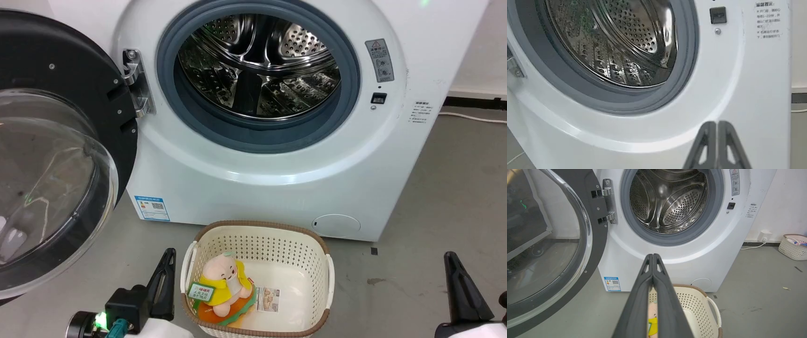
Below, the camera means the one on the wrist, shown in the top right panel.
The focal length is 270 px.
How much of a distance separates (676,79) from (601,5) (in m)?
0.393

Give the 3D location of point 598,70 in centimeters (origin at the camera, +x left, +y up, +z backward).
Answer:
(12.9, 3.1, -63.1)

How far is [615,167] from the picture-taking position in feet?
1.928

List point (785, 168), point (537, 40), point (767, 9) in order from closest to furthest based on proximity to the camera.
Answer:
point (767, 9), point (785, 168), point (537, 40)

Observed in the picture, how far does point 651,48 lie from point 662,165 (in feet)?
1.364

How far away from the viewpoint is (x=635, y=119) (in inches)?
20.47

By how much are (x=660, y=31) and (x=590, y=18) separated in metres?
0.200

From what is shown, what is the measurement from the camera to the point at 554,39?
1.903 feet

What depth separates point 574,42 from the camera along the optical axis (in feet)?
2.050

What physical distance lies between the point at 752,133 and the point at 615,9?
53.7cm

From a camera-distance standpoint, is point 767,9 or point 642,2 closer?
point 767,9

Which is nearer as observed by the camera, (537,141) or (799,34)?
(537,141)

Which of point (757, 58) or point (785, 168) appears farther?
point (785, 168)

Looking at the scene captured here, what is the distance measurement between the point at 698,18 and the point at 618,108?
0.235 metres

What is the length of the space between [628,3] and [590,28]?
15.4cm

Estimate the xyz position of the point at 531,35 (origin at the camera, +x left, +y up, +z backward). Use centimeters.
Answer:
(22.1, 8.6, -53.4)

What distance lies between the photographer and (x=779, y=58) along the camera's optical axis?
338mm

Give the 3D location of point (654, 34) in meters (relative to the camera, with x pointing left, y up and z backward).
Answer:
(0.007, 0.148, -0.819)

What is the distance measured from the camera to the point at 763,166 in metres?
0.436

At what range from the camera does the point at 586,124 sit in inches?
22.77

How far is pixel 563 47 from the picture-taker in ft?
1.950

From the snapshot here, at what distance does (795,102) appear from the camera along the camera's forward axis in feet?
2.910

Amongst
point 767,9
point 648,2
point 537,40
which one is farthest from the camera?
point 648,2
